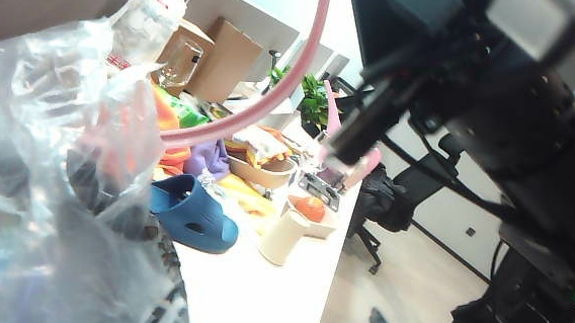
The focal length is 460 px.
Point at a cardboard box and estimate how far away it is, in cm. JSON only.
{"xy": [234, 54], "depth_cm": 137.0}
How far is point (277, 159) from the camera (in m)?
1.09
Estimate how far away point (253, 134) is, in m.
1.09
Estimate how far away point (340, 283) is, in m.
2.88
